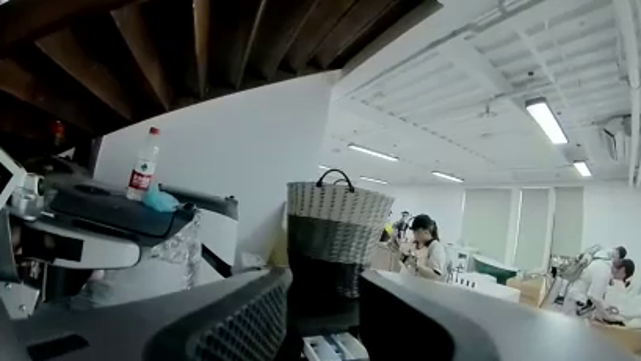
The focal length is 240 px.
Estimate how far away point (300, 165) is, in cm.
214.8
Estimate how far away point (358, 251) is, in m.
0.862
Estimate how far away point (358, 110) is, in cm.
331.8
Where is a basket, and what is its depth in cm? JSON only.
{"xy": [336, 220], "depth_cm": 85.1}
